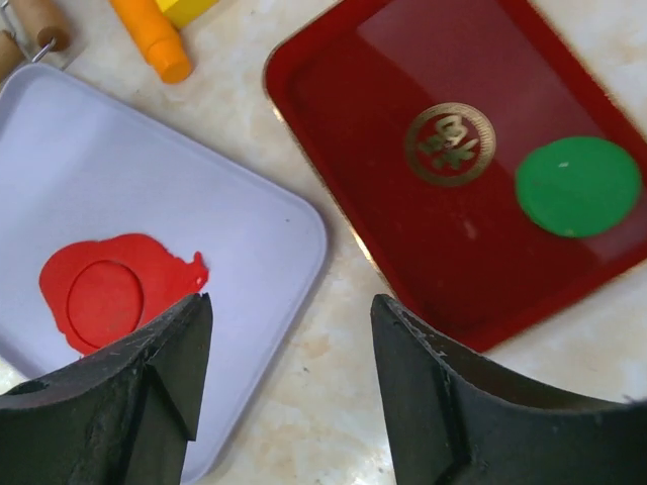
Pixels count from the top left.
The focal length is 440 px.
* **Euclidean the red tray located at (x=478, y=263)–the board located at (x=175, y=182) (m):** 0.221
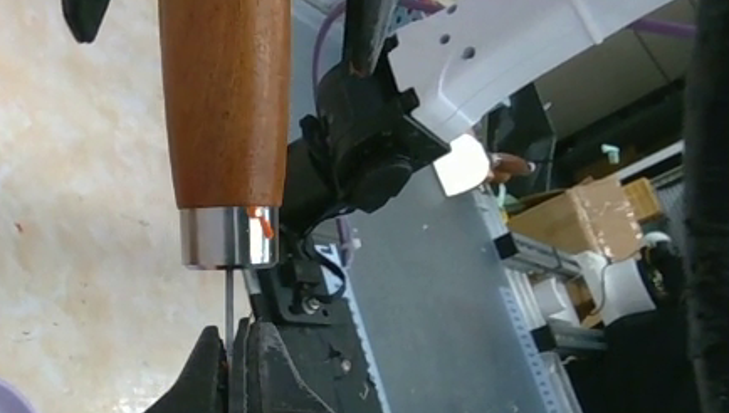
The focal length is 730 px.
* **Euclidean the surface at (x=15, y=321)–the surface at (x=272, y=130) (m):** 0.249
